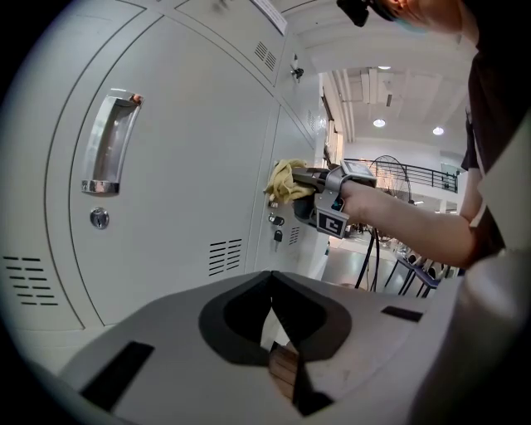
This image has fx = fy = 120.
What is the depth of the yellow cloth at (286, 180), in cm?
27.6
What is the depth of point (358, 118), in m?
3.834
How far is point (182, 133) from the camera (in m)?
0.121
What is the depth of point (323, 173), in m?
0.238
